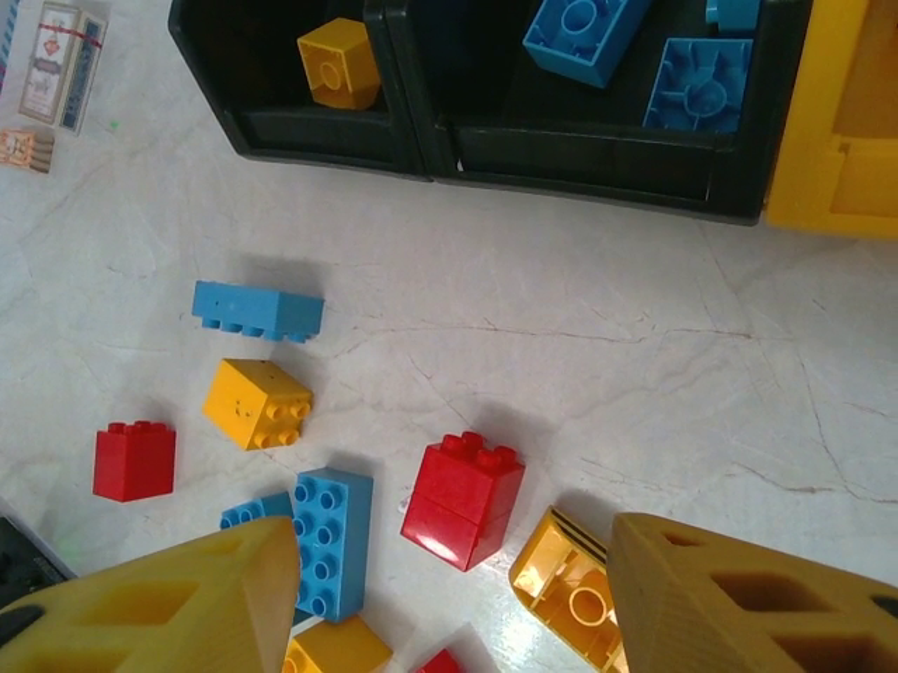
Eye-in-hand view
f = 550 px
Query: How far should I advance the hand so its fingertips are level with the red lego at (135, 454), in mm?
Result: 187
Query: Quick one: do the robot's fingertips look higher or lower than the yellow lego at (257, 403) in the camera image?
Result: Lower
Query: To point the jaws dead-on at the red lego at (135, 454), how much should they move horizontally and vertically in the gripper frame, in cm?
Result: 18.1 to the left, then 12.9 down
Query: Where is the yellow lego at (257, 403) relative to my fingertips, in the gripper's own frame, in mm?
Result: 91 to the left, then 72 down, then 154 forward
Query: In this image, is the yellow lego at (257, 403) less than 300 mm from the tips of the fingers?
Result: Yes
